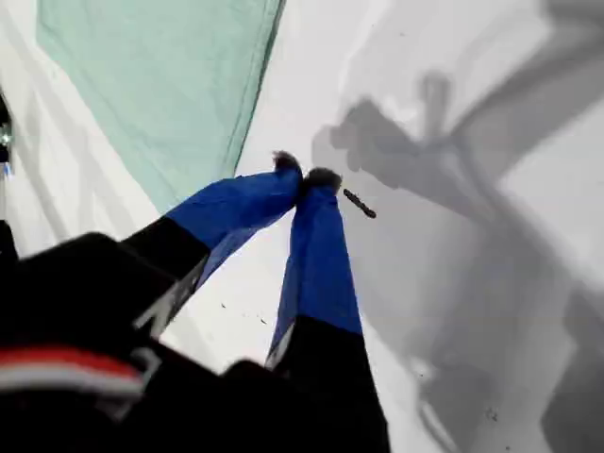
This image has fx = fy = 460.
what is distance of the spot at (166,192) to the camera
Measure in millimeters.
349
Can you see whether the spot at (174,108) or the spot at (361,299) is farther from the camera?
spot at (174,108)
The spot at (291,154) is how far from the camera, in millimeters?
226
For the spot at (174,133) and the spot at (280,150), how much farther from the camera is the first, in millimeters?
78
